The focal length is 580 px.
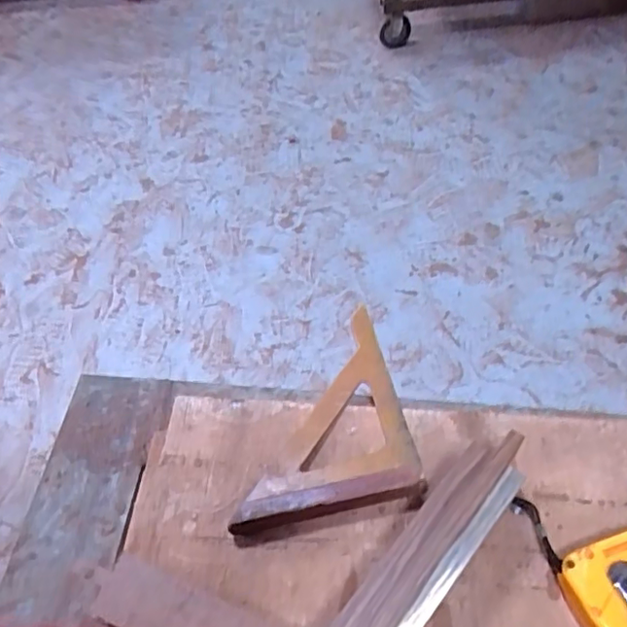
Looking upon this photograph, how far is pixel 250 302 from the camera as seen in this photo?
58.09 inches

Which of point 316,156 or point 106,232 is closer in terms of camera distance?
point 106,232

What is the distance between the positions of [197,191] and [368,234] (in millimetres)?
542

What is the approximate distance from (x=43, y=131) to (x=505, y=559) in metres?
1.958

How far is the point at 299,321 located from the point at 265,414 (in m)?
0.961

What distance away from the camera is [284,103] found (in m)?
1.943

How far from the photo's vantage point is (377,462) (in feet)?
1.415

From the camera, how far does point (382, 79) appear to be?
204.4cm

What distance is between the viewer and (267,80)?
6.618 ft

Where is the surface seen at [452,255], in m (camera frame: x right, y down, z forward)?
(0.366, -0.153, 1.546)

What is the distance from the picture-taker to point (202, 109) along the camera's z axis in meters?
1.911

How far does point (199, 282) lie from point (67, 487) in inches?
42.90

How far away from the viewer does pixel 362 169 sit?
1763 millimetres

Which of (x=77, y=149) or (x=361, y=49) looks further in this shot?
(x=361, y=49)

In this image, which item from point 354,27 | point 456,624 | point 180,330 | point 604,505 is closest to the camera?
point 456,624

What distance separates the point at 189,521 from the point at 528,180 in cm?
155.8

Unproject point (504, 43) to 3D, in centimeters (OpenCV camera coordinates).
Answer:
(69.3, -98.1, 216.4)

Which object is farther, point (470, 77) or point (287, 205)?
point (470, 77)

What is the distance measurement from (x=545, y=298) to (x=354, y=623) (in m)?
1.246

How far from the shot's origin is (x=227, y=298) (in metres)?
1.500

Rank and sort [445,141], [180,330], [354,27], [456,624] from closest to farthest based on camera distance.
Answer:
[456,624], [180,330], [445,141], [354,27]

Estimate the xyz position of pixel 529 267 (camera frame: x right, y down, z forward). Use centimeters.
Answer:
(54.9, -11.6, 149.2)

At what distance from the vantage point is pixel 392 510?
1.392ft
